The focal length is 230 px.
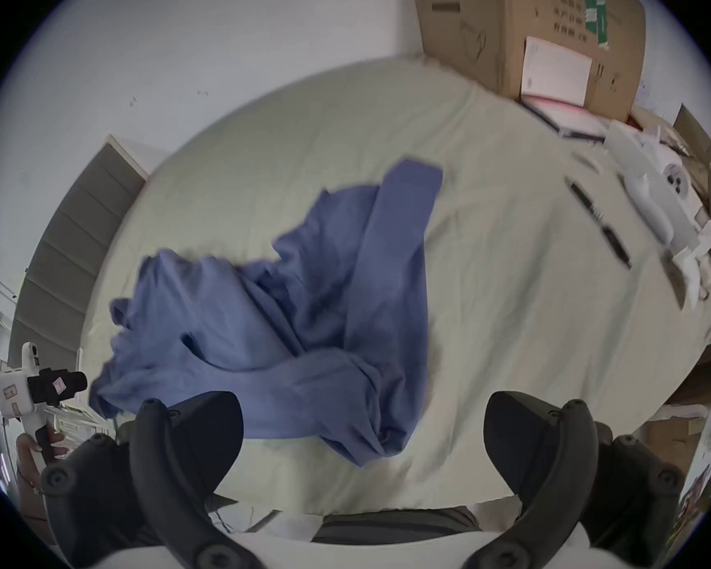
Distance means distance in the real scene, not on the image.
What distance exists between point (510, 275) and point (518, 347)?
73mm

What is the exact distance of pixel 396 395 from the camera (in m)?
0.180

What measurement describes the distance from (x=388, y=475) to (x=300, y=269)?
0.724ft

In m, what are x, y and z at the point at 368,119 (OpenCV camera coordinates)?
(0.021, -0.289, 0.340)

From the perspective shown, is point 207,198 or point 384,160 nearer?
point 384,160

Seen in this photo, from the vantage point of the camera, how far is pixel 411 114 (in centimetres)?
32.1

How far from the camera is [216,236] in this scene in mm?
321

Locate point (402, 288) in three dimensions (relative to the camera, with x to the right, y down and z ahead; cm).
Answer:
(4.4, 0.3, 21.6)

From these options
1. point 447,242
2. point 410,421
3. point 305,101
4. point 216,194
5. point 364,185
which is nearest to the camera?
point 410,421

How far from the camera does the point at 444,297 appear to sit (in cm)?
21.1

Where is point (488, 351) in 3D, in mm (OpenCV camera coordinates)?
(121, 61, 184)

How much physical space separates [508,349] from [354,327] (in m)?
0.147

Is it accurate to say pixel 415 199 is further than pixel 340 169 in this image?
No

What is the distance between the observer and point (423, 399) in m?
0.179

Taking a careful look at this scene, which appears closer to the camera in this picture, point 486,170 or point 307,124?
point 486,170

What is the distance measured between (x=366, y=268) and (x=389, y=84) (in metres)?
0.480

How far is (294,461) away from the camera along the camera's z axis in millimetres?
186

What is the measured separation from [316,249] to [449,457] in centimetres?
24.9

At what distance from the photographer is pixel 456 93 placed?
1.098ft

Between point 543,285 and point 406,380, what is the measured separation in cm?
17.1

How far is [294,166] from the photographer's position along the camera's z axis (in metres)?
0.331

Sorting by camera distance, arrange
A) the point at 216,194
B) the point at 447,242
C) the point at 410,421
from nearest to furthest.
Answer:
the point at 410,421 < the point at 447,242 < the point at 216,194

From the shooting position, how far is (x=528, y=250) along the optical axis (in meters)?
0.205
